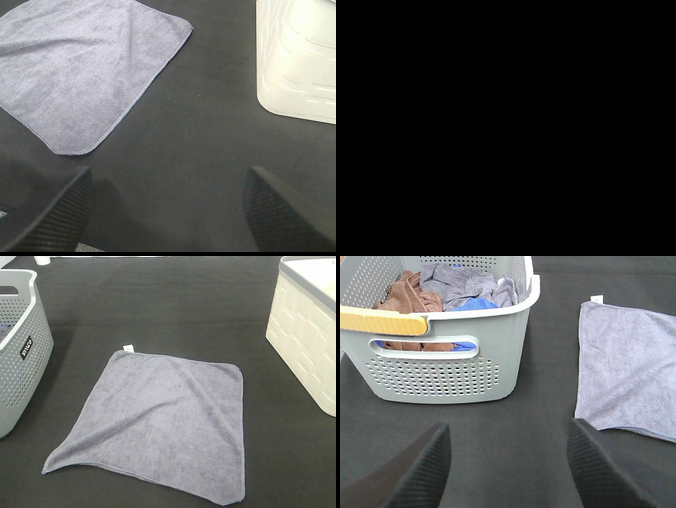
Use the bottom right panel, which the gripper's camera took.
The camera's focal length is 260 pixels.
Input: Do we move right or left to line up with the grey basket at pixel column 445, row 371?
Output: left
Input: how much further does the gripper need to advance to be level with the grey basket at pixel column 445, row 371
Output: 209 millimeters
